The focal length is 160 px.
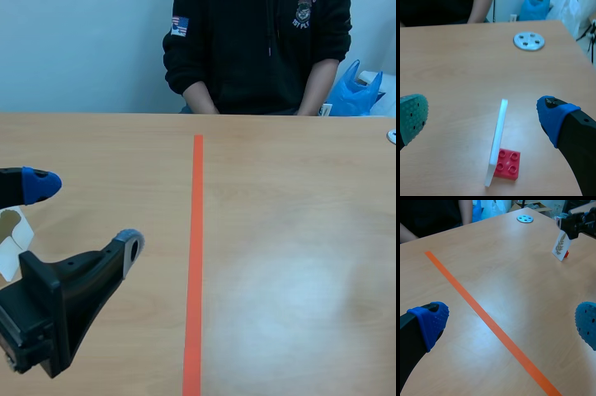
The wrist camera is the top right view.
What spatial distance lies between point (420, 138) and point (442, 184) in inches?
3.00

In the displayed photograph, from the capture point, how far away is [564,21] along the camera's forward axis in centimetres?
153.2

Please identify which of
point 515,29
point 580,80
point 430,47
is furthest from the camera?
point 515,29

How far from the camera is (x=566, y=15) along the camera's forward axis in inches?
58.85

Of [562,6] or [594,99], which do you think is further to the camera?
[562,6]

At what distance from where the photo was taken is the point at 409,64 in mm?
332

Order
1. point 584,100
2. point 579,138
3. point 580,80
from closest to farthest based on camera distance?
point 579,138, point 584,100, point 580,80

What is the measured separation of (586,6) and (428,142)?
2.060 meters

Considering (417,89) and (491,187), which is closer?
(491,187)

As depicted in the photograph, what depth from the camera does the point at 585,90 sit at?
0.999 feet

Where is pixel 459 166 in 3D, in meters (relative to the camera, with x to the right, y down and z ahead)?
(-0.052, 0.092, 0.214)

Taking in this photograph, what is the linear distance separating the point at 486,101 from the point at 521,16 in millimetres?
1412

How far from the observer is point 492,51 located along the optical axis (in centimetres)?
36.7

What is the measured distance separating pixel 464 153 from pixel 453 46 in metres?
0.258

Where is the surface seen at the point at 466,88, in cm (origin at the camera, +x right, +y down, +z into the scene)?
(-5.8, -1.9, 29.9)

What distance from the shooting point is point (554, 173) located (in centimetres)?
21.2

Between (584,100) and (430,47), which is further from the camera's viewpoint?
(430,47)

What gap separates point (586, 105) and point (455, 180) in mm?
245

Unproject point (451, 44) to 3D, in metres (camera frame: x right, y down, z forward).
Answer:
(-0.112, -0.127, 0.378)

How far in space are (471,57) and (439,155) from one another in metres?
0.218

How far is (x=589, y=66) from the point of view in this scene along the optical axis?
0.351 m

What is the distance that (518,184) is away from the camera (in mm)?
203

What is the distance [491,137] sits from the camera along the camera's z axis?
242mm
